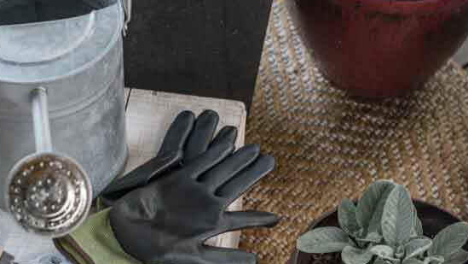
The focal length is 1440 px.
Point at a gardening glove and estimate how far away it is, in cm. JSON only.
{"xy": [174, 220], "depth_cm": 146.0}
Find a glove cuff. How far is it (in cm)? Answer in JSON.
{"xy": [99, 252], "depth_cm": 144.1}
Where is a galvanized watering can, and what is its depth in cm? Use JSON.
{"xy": [37, 70], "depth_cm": 136.7}
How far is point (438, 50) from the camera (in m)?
1.787
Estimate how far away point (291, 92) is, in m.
1.929
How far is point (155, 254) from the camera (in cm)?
143.9
